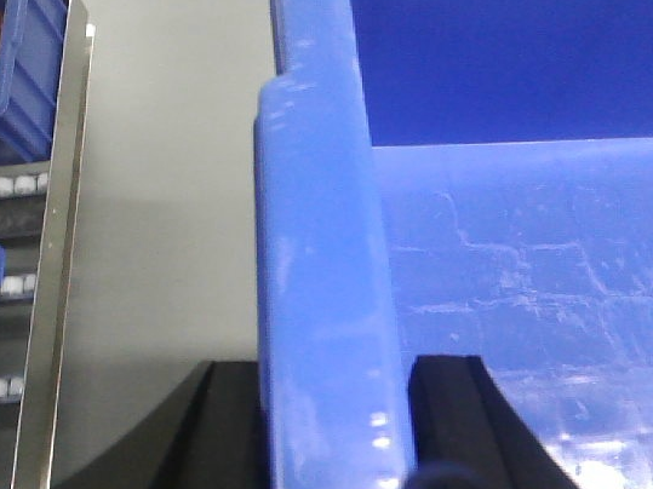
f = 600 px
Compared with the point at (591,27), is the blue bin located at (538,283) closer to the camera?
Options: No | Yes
No

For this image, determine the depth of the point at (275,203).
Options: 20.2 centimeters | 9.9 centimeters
9.9 centimeters

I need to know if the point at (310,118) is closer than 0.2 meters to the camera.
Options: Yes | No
Yes

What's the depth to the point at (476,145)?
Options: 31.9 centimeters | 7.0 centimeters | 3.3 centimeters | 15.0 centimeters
31.9 centimeters

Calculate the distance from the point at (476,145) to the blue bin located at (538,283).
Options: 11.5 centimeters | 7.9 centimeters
7.9 centimeters

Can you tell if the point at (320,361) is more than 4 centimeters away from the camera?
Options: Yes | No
Yes

